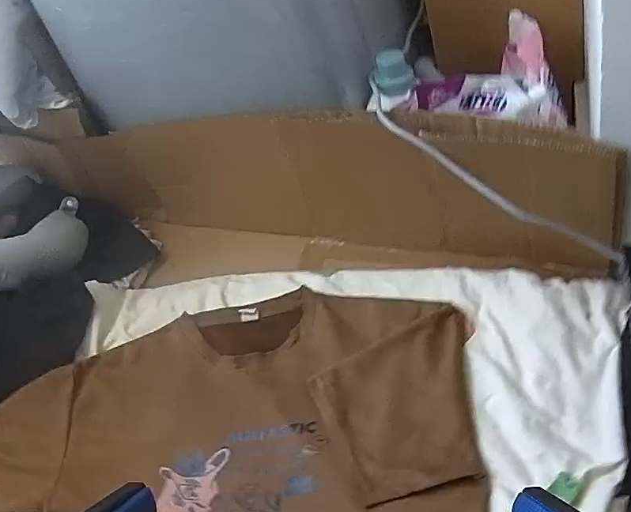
[request] Say the depth of point [57, 67].
[reply] 879 mm
[request] Give the depth of point [421, 389] relative to the camera.
[reply] 670 mm
[request] How much distance lies between point [39, 434] and the white sheet at [549, 355], point to point?
[reply] 714 mm
[request] Range to the white sheet at [549, 355]?
[reply] 652 mm
[request] Okay, point [60, 292] versus point [211, 486]: which one's closer to the camera?
[reply] Point [211, 486]
[request] Point [39, 434] or point [298, 236], which one's closer?
[reply] Point [39, 434]
